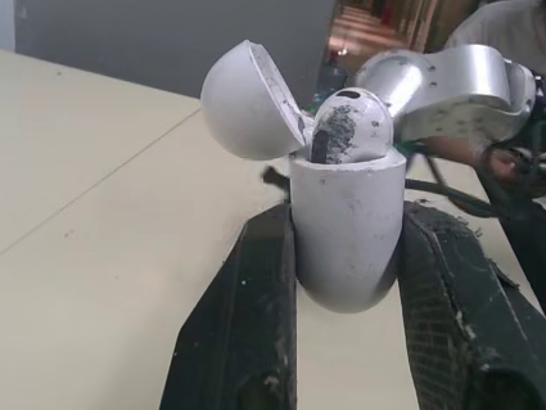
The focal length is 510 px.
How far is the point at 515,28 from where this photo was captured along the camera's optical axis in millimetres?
873

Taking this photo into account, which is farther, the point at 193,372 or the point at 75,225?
the point at 75,225

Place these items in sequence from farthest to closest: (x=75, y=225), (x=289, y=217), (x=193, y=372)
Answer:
(x=75, y=225), (x=289, y=217), (x=193, y=372)

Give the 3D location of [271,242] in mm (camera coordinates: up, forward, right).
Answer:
(-6, 81, 0)

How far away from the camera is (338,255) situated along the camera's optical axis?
0.084 meters

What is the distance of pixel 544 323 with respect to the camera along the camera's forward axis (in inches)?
2.45

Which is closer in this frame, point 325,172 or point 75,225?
point 325,172

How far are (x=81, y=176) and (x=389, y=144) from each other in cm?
40.3

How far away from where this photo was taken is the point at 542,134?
33.4 cm

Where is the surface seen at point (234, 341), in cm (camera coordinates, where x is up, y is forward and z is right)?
(-1.7, 6.4, -0.5)

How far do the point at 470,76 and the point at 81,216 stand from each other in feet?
0.951

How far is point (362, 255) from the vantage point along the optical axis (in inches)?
3.28

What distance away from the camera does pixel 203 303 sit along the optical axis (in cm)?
7.1

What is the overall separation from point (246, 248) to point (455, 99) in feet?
0.856

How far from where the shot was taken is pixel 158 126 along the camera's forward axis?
57.7 centimetres

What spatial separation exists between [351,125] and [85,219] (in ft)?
1.103

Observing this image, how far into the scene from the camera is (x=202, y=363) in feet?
0.209

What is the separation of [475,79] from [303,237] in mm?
255

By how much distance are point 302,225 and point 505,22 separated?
95.0 cm

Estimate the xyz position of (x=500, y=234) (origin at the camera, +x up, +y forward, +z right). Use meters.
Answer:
(-0.030, 0.500, 0.231)

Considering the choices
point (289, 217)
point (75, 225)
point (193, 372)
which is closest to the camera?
point (193, 372)

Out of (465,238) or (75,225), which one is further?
(75,225)

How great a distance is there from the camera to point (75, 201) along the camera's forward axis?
40.3cm
